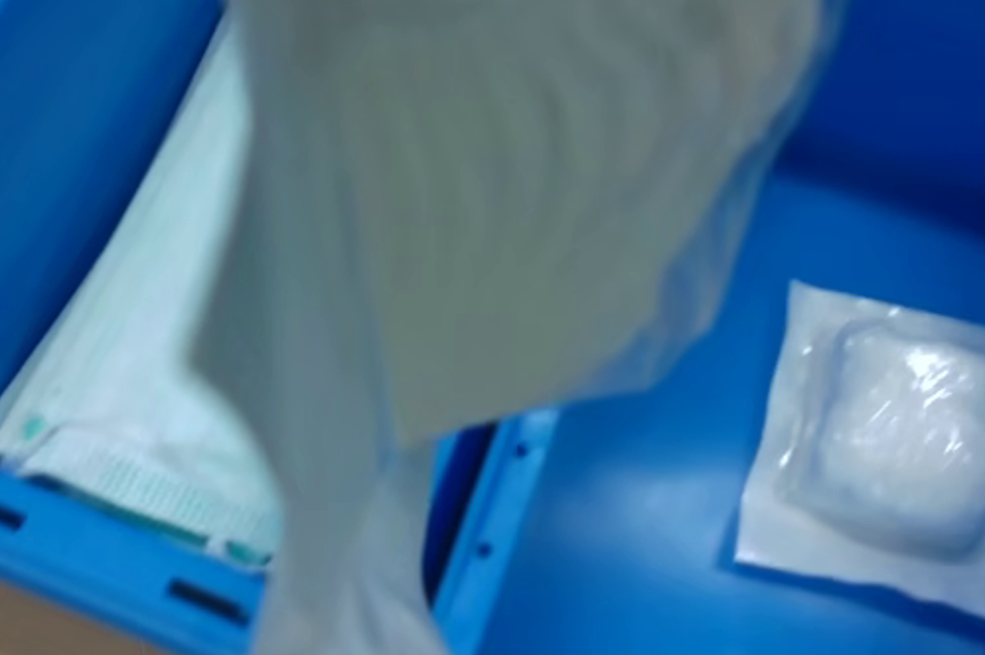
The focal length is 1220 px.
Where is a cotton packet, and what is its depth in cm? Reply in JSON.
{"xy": [879, 484], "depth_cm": 32.4}
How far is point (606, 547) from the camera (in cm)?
34.8
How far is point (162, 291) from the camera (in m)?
0.363
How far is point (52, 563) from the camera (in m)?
0.288
